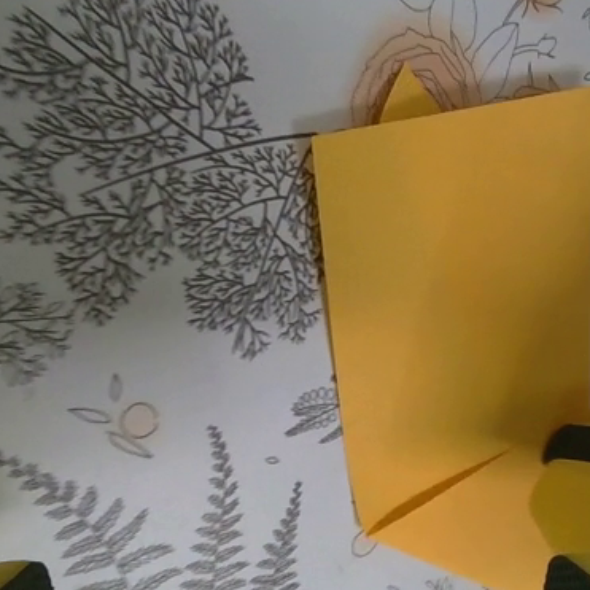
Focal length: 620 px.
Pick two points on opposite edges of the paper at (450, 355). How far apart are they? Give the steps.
True span: about 12.4 cm
Endpoints: (445, 566), (456, 111)
Span in pixels = sqrt((456 - 445)^2 + (566 - 111)^2) = 455 px
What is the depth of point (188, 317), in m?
0.121
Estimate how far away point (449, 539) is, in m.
0.179
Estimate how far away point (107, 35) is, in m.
0.102
